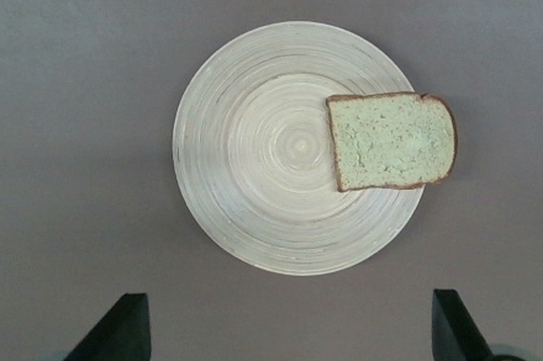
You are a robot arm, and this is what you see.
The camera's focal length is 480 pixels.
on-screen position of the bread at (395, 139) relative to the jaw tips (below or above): above
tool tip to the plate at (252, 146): 0.433 metres
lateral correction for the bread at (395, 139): 0.091 metres to the right
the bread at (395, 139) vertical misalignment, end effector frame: 0.007 metres up
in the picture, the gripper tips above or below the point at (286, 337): above
